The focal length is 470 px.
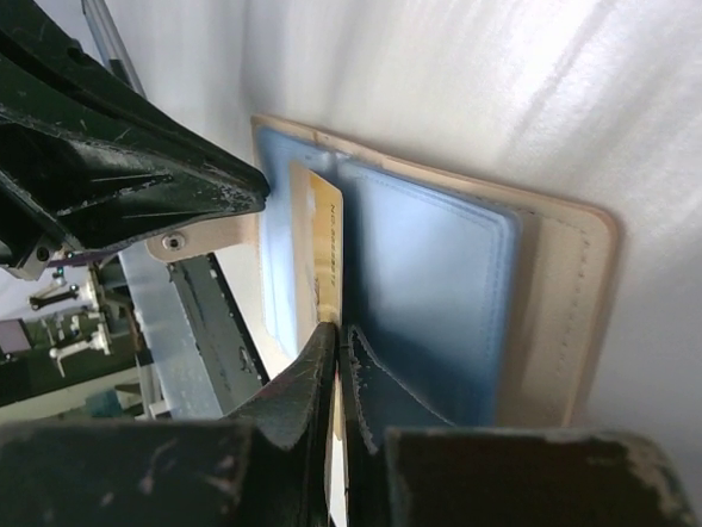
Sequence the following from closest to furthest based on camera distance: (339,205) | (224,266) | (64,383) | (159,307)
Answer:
(339,205) < (224,266) < (159,307) < (64,383)

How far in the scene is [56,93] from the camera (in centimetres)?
15.4

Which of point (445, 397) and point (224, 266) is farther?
point (224, 266)

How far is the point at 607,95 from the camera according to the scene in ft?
0.25

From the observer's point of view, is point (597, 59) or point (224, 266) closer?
point (597, 59)

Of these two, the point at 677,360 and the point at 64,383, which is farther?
the point at 64,383

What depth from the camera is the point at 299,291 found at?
182 millimetres

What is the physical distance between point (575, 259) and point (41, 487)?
8.3 cm

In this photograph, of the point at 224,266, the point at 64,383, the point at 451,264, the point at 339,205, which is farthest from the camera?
the point at 64,383

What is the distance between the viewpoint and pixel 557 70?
0.08 m

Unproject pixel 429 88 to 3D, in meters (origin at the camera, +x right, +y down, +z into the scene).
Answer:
(0.018, -0.041, 0.109)

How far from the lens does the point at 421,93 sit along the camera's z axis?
4.41 inches

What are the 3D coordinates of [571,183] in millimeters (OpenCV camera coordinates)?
(40, -14, 84)

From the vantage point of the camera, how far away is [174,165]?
0.17 metres

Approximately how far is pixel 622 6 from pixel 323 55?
0.09m

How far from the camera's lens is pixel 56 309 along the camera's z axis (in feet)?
9.91

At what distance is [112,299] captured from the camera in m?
3.36

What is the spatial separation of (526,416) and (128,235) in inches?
6.56

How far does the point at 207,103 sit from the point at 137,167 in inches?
3.82

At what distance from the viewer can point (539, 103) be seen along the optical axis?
0.282ft

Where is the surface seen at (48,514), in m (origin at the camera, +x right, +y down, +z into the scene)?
(-0.020, 0.016, 0.030)

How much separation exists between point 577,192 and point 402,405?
4.9 cm

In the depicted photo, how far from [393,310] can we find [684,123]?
0.08m
